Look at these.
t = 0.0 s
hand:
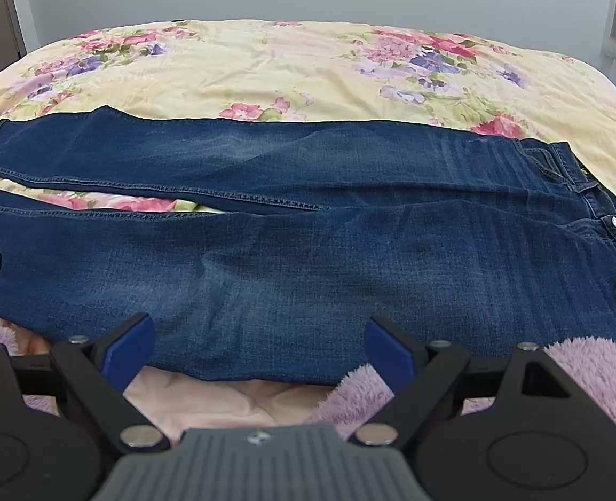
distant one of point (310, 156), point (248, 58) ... Point (248, 58)
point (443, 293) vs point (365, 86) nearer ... Point (443, 293)
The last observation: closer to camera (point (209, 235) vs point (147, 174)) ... Point (209, 235)
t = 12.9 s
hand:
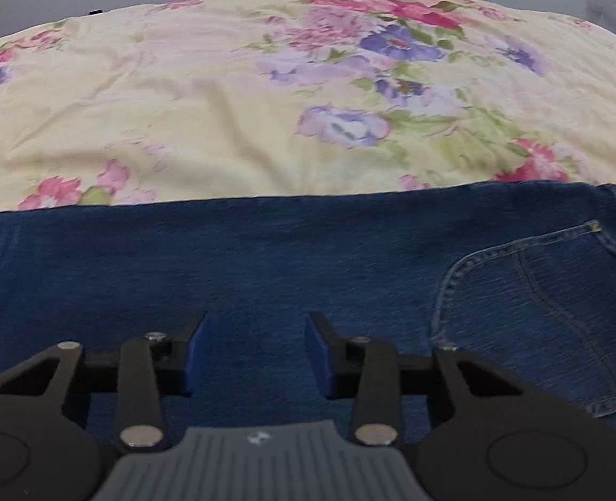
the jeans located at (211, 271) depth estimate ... 236 mm
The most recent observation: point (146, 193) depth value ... 289 mm
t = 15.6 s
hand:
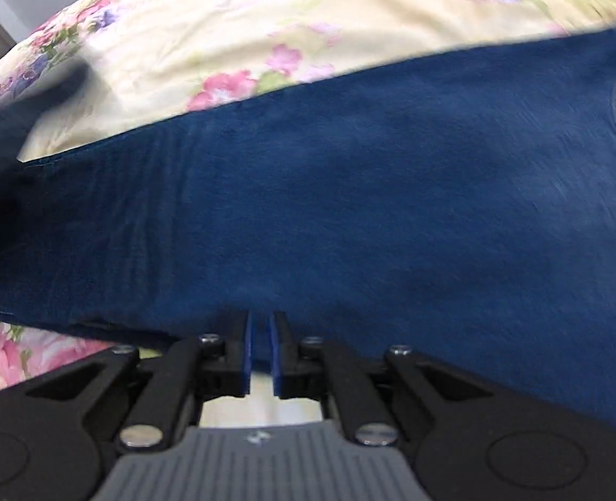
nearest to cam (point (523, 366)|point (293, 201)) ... Point (523, 366)
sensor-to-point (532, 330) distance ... 158 mm
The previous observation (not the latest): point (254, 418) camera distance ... 180 mm
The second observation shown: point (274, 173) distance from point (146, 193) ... 100 mm
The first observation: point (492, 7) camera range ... 1573 mm
